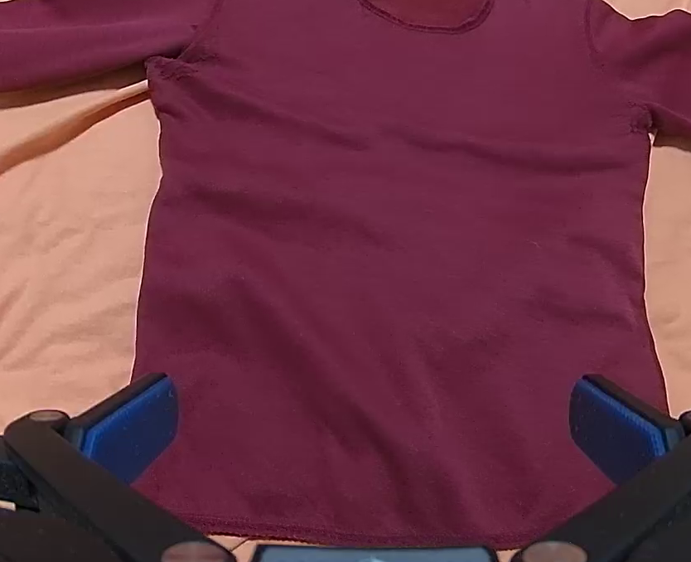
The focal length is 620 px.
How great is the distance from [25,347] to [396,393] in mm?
252

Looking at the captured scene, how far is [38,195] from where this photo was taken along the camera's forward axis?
41.3 centimetres

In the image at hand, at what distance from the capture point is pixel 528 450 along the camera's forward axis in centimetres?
39.8

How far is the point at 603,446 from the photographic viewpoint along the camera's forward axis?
0.384 feet

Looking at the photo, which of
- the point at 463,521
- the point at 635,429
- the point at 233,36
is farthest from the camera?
the point at 233,36

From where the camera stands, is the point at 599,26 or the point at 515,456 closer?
the point at 515,456

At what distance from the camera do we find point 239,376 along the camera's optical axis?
38.7 centimetres

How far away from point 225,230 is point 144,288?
0.067m

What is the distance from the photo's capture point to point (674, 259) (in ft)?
1.560

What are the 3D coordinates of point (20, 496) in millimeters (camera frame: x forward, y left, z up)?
(85, 52, -35)

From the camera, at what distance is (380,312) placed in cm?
41.0

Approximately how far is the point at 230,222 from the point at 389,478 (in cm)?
19.9

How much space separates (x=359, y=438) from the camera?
38.3 centimetres

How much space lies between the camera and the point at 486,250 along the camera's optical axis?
43.8cm

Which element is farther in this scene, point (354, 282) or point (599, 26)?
point (599, 26)

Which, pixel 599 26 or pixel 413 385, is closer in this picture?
pixel 413 385

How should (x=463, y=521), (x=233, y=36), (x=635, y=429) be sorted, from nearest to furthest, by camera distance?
1. (x=635, y=429)
2. (x=463, y=521)
3. (x=233, y=36)

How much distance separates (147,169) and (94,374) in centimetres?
15.1

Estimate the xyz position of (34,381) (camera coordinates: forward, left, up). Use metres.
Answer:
(0.376, 0.209, -0.071)

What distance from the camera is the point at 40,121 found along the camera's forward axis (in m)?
0.421

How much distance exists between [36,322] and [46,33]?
0.233 meters

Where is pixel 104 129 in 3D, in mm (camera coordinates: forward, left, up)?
(435, 184, 112)

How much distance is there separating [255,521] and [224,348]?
0.368 feet
